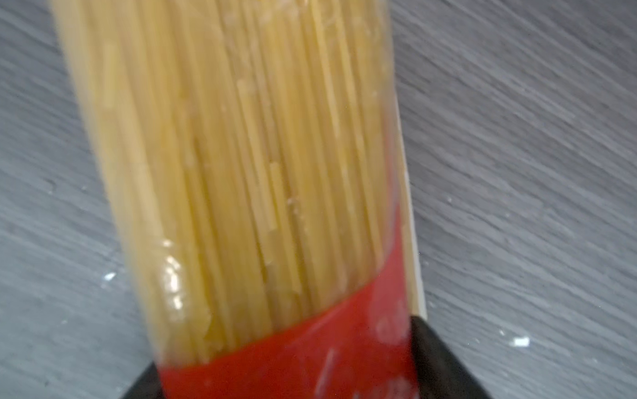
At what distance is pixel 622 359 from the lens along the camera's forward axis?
116 millimetres

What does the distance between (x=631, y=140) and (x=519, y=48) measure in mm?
47

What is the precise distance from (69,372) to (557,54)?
0.550 feet

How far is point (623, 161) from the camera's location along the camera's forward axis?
0.332ft

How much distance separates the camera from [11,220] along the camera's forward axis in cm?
7.9

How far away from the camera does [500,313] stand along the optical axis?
0.348 feet

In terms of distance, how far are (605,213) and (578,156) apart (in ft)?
0.068

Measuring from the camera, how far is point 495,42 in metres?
0.088

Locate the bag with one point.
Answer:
[233, 137]

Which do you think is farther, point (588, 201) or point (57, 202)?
point (588, 201)

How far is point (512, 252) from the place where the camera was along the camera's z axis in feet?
0.335

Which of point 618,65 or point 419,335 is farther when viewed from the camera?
point 618,65

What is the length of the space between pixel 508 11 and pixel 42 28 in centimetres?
12.7

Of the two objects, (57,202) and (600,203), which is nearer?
(57,202)

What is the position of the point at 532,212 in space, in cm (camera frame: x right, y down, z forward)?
(6.6, 0.3, 10.0)

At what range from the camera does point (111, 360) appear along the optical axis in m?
0.091

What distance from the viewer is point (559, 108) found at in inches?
3.73

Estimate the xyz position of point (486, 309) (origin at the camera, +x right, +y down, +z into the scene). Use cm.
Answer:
(5.3, 3.2, 10.5)
